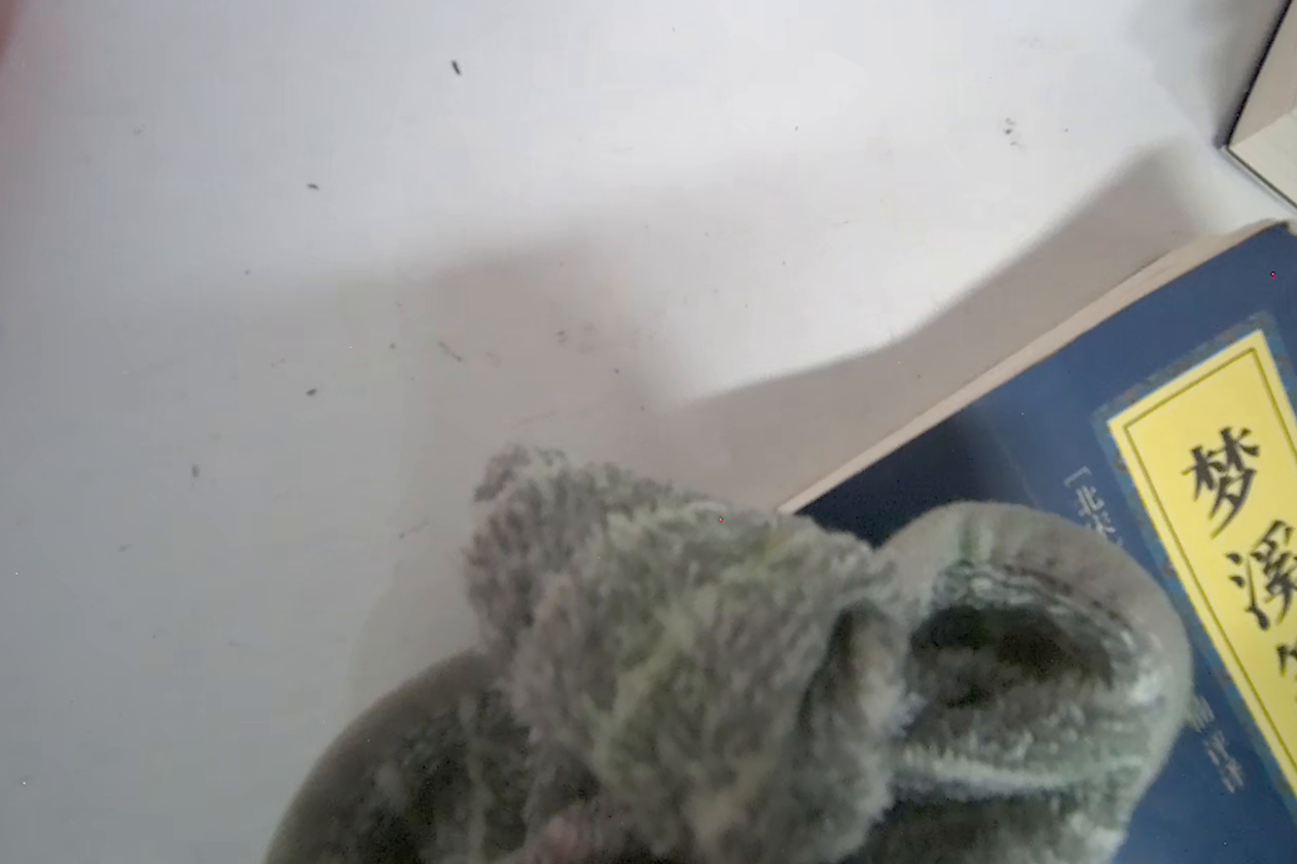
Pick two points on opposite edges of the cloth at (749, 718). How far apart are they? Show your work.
Physical size ≈ 10.1 cm
Opposite edges: (361, 718), (1183, 718)
Size in the image = 1183 - 361 = 822 px
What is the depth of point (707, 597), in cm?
7.1
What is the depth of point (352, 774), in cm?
8.8
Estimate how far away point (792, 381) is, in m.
0.12
